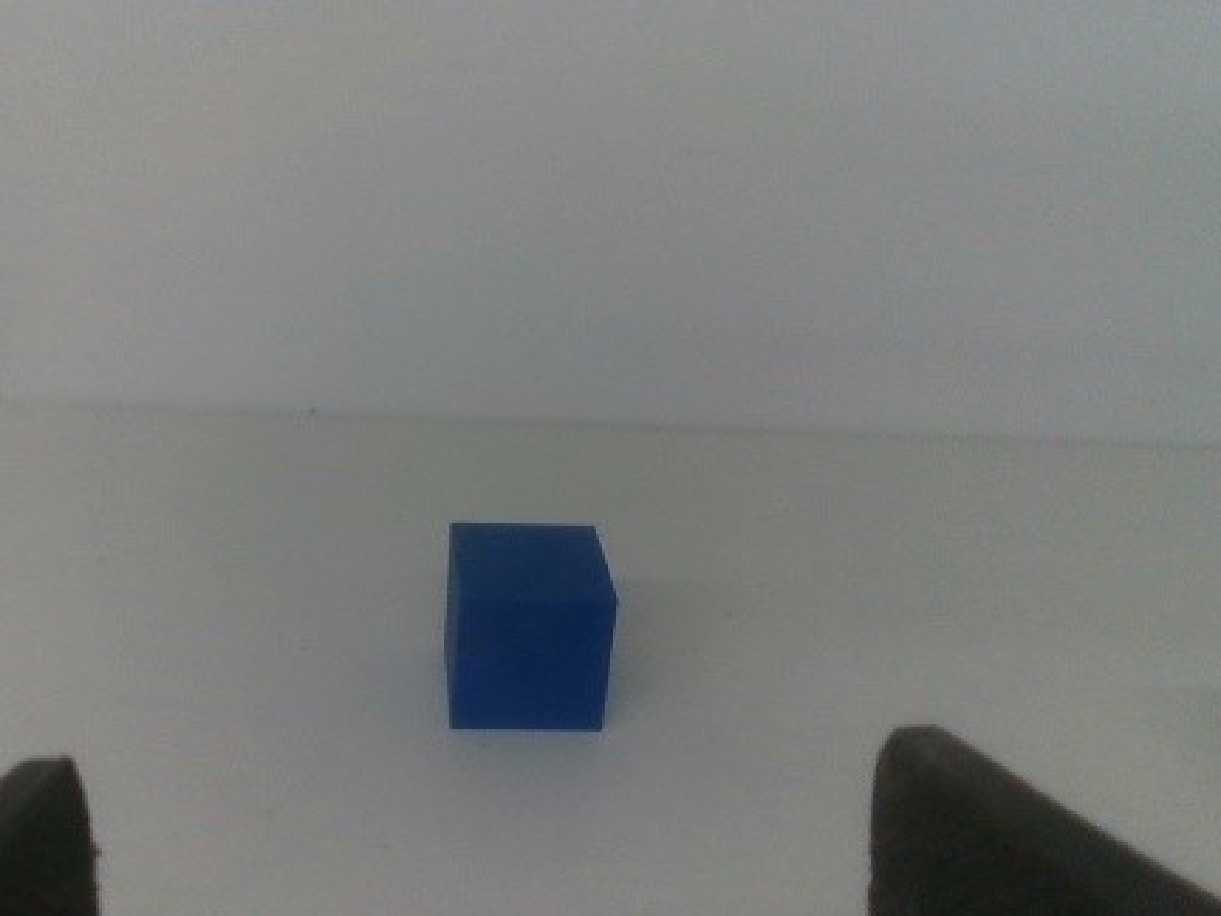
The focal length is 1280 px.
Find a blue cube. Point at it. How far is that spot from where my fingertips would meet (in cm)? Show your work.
Where the fingertips would meet: pixel (494, 842), depth ≈ 11.9 cm
Blue cube: pixel (529, 589), depth ≈ 39.2 cm
Forward = object depth - fingertip depth = 39.2 - 11.9 = 27.3 cm
Right of the fingertips ≈ 2.0 cm
Down from the fingertips ≈ -0.6 cm
Total distance = √(forward² + right² + down²) = √(27.3² + 2.0² + (-0.6)²) = 27.4 cm
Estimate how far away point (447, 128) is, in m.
0.569
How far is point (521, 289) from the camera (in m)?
0.604
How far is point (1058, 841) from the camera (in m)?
0.093
